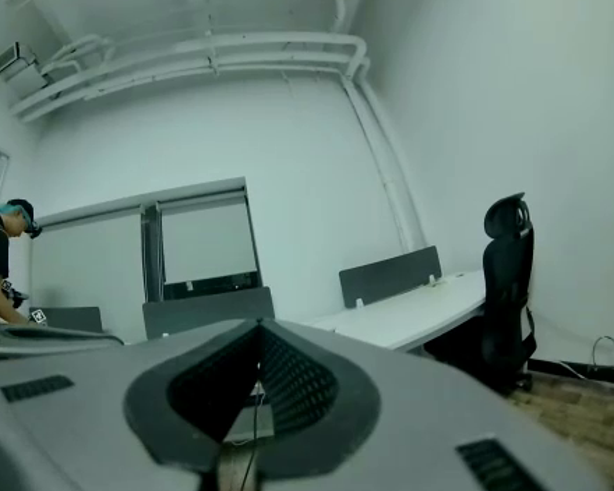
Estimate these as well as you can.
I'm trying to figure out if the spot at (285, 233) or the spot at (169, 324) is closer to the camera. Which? The nearer one is the spot at (169, 324).
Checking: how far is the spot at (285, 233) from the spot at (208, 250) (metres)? Looks like 0.58 m.
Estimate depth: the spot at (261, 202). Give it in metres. 1.39 m, roughly.
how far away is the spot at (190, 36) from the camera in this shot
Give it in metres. It's roughly 1.26 m from the lens.
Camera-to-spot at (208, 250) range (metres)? 1.42 m.
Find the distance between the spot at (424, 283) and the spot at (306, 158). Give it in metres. Close to 1.25 m.
